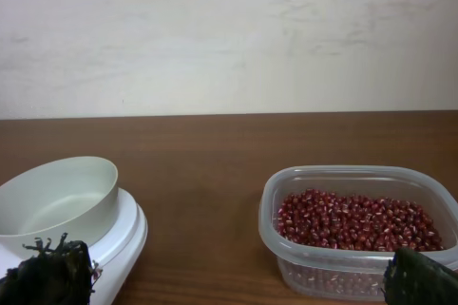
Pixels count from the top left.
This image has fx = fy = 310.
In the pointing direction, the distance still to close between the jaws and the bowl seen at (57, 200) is 209 millimetres.
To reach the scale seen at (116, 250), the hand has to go left.
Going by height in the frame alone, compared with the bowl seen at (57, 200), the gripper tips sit lower.
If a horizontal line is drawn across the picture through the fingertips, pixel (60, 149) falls above it.
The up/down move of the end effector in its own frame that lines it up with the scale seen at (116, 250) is 137 millimetres down.
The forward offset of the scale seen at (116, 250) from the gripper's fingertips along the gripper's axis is 149 millimetres.
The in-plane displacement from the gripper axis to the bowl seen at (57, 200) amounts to 206 millimetres left and 123 millimetres down.
